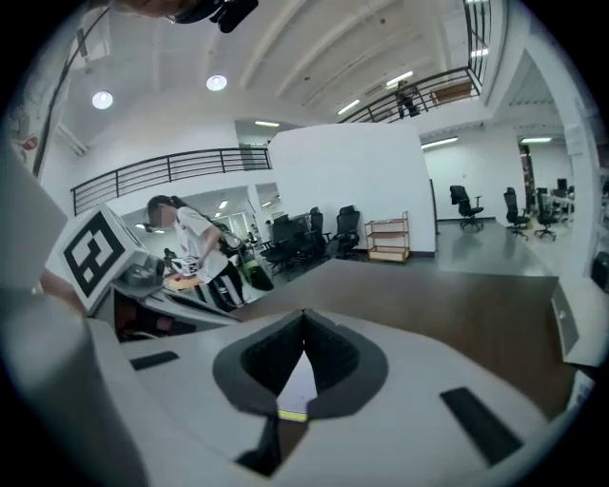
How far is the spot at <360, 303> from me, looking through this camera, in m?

~0.46 m

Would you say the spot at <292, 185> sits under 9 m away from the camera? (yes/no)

yes

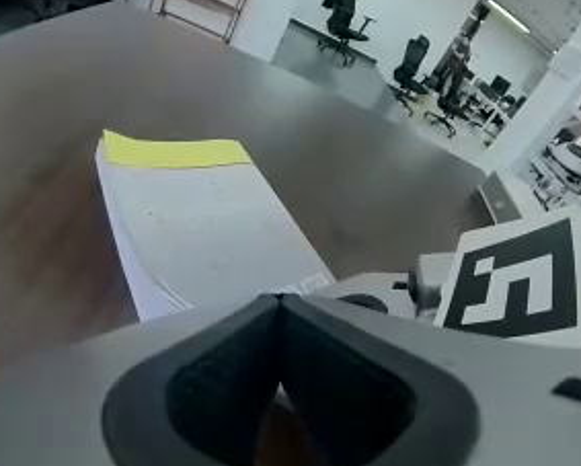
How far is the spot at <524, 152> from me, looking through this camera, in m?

~1.91 m

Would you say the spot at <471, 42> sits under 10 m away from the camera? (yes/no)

yes

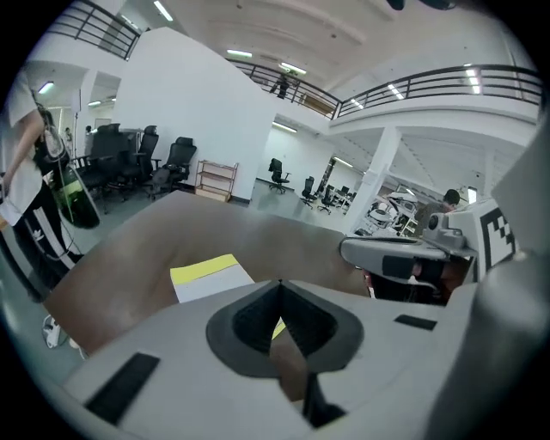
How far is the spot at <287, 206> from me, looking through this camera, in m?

~3.75 m

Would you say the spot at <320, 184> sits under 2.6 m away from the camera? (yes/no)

no

